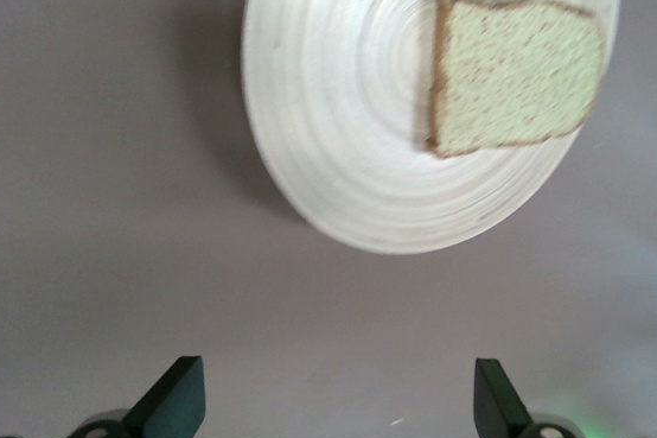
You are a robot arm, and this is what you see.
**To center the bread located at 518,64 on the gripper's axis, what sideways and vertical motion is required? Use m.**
It's 0.126 m to the right and 0.158 m up.

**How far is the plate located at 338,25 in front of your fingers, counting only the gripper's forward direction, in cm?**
14.6 cm forward.

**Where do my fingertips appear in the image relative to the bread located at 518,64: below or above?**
The fingertips appear below the bread located at 518,64 in the image.

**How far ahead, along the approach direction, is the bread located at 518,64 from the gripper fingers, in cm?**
Approx. 20.2 cm.

